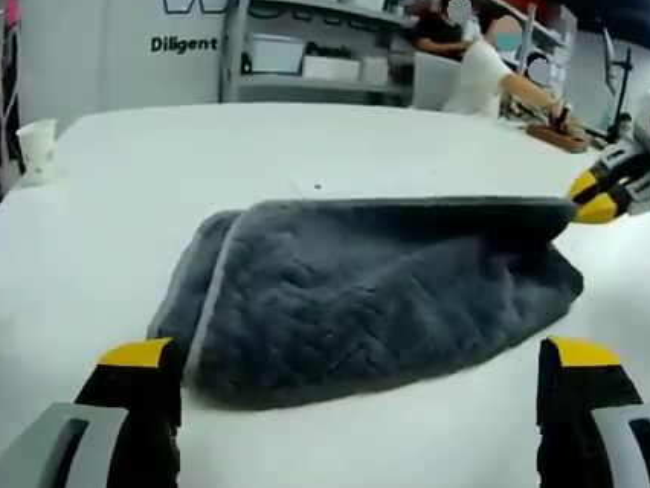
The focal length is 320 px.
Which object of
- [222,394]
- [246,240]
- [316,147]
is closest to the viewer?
[222,394]

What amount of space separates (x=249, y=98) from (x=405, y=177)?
217.5 centimetres

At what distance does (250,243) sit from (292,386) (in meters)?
0.106

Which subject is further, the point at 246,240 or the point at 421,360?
the point at 246,240

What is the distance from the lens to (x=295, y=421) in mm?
169

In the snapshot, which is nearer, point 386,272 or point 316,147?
point 386,272

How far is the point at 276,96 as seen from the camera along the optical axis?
7.816 ft

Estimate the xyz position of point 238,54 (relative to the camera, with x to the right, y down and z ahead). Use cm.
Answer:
(-54.1, -109.9, 163.0)

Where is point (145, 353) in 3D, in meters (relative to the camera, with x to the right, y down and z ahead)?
(-0.061, 0.038, 0.093)

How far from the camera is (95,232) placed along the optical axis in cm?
28.2

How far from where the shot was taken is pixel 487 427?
6.48 inches

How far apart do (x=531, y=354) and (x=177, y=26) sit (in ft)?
8.616

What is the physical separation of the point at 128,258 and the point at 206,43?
7.845 feet

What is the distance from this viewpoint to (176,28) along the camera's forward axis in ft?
5.922

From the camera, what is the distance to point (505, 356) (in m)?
0.215

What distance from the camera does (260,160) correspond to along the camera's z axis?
19.45 inches

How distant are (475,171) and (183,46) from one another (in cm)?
231.5

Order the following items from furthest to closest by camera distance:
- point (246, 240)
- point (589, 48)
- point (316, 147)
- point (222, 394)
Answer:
point (589, 48), point (316, 147), point (246, 240), point (222, 394)

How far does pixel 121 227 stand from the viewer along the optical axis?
29.7cm

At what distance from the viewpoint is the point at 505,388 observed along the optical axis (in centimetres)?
19.0

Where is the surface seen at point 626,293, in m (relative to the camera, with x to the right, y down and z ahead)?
(0.377, 0.081, 0.274)

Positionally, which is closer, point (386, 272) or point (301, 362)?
point (301, 362)

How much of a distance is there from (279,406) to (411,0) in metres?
3.386
